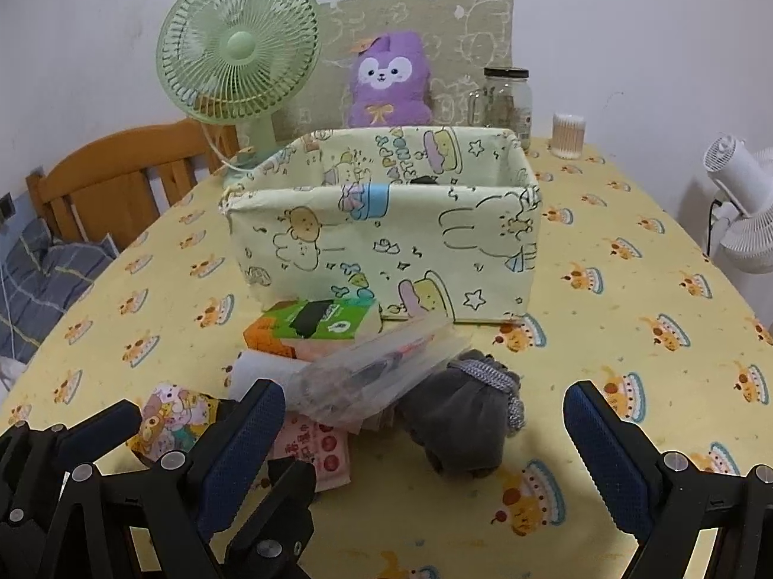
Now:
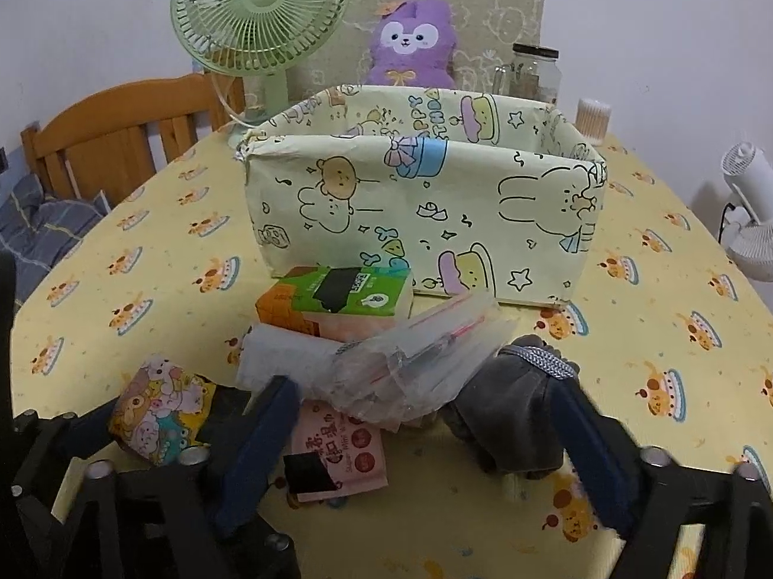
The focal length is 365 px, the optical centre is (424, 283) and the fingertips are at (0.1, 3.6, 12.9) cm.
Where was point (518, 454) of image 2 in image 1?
[459, 455]
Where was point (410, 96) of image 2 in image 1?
[376, 136]
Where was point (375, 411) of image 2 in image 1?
[331, 417]
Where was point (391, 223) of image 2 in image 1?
[353, 259]
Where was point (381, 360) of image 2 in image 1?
[331, 375]
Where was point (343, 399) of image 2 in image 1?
[308, 409]
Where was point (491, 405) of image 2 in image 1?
[432, 413]
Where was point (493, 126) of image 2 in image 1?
[455, 157]
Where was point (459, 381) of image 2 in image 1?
[398, 390]
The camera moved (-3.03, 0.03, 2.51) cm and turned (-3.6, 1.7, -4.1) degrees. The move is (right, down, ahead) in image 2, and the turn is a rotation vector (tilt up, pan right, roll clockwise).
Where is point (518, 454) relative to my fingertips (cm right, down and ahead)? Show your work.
In image 1: (459, 455)
Lens distortion: too large to triangulate
Depth ≈ 12.4 cm
Right of the camera ≈ 3.6 cm
Down from the camera ≈ 6.5 cm
Offset = (right, down, depth) − fingertips = (3.6, 6.5, 12.4) − (0.1, 3.6, 12.9) = (3.5, 2.9, -0.5) cm
Would the fingertips close on that exact spot? no
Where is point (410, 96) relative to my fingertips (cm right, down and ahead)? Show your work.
In image 1: (376, 136)
Lens distortion: significant, but it mostly cancels in the depth
Corrected for the turn = (376, 136) rotated by (3.6, -1.7, 4.1) degrees = (375, 104)
Shift in x = 375 − 410 = -35 px
Pixels from centre = 375 − 424 = -49 px
Depth = (focal length × move right − pixels from centre × move ahead) / shift = (365 × (-3.03) − (-49) × 2.51) / (-35) = (-1105.95 − (-122.99)) / (-35) = -982.96 / (-35) = 28.1 cm
Right of the camera ≈ -1.2 cm
Down from the camera ≈ -15.9 cm
Offset = (right, down, depth) − fingertips = (-1.2, -15.9, 28.1) − (0.1, 3.6, 12.9) = (-1.3, -19.5, 15.2) cm
Would the fingertips close on that exact spot? no
